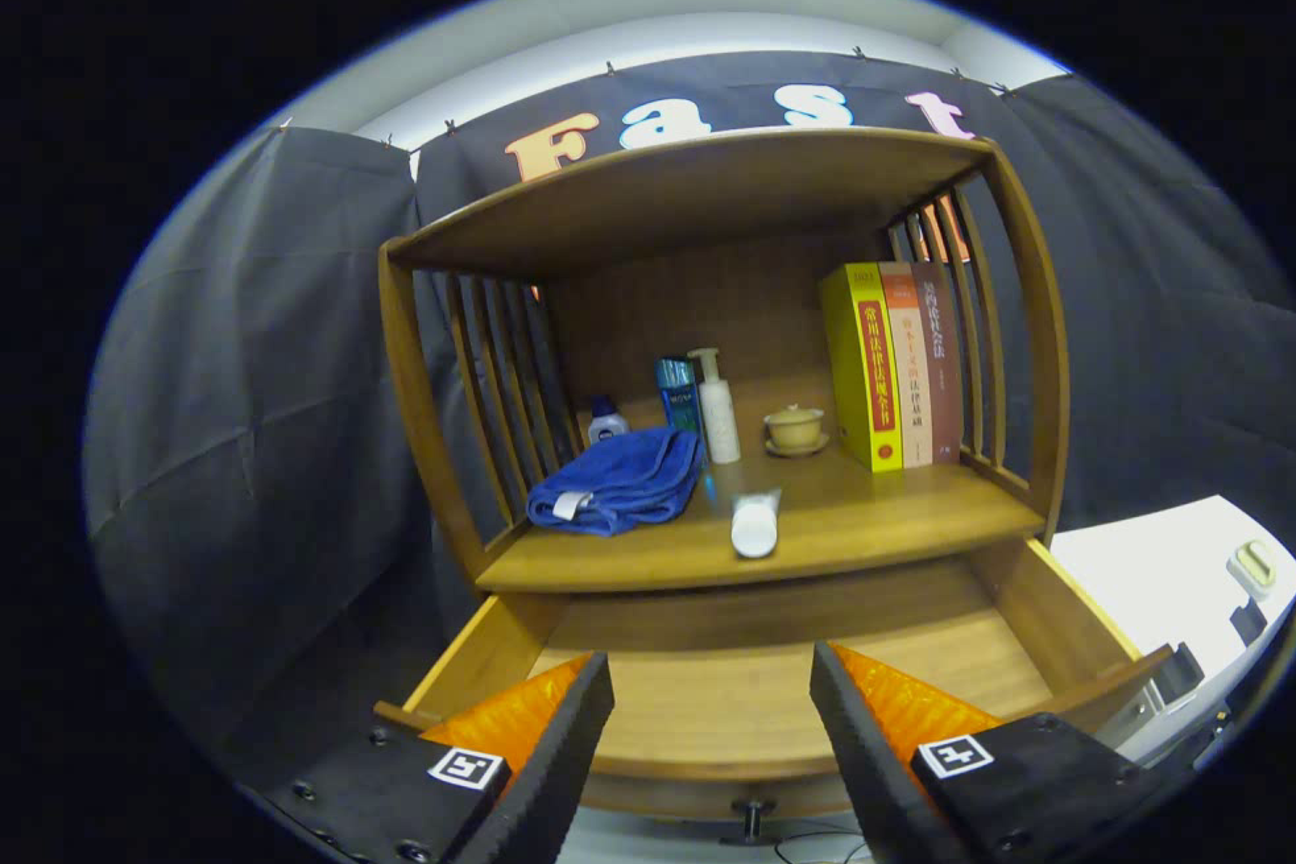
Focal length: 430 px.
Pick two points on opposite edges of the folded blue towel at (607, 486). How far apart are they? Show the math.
Real span: about 20.8 cm
Edges: (526, 507), (702, 463)
Span in pixels = sqrt((702 - 526)^2 + (507 - 463)^2) = 181 px
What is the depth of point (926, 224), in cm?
37.6
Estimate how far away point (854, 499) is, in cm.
42.7
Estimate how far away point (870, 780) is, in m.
0.07
